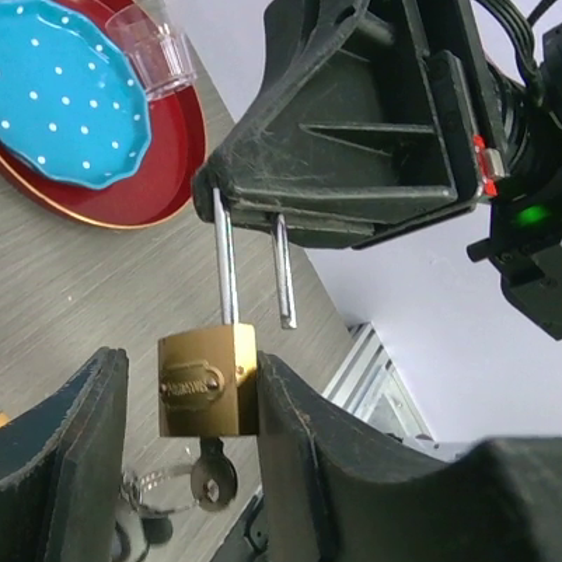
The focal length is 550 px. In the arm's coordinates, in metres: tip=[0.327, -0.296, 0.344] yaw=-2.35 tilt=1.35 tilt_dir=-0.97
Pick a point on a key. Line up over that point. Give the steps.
Key: pixel (212, 475)
Going straight down, the gripper lands at: (190, 361)
Error right in the image ≈ 0.002 m
Error up in the image ≈ -0.029 m
Image right, in the arm's axes = (cos(yaw), sin(yaw)) = (cos(-2.35), sin(-2.35)) = (-0.703, -0.711)
Image up, in the arm's axes = (-sin(yaw), cos(yaw)) = (0.711, -0.703)
Move = error right × image right + error up × image up = 0.002 × (-0.703, -0.711) + (-0.029) × (0.711, -0.703) = (-0.022, 0.019) m
Target = tip + move = (0.327, -0.296) + (-0.022, 0.019) = (0.305, -0.277) m
Length of the move = √((-0.022)² + 0.019²) = 0.029 m
Lined up before moving (within 0.02 m)? 0.029 ≥ 0.02, so no
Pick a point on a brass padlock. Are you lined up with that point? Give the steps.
Brass padlock: pixel (205, 383)
Going straight down, the gripper lands at: (190, 361)
Error right in the image ≈ -0.006 m, ignoring height (the point only appears right of the landing spot because of the viewpoint)
Error up in the image ≈ -0.008 m
Image right, in the arm's axes = (cos(yaw), sin(yaw)) = (cos(-2.35), sin(-2.35)) = (-0.703, -0.711)
Image up, in the arm's axes = (-sin(yaw), cos(yaw)) = (0.711, -0.703)
Move = error right × image right + error up × image up = -0.006 × (-0.703, -0.711) + (-0.008) × (0.711, -0.703) = (-0.001, 0.010) m
Target = tip + move = (0.327, -0.296) + (-0.001, 0.010) = (0.326, -0.286) m
Length of the move = √((-0.001)² + 0.010²) = 0.010 m
Lined up (within 0.02 m)? 0.010 < 0.02, so yes
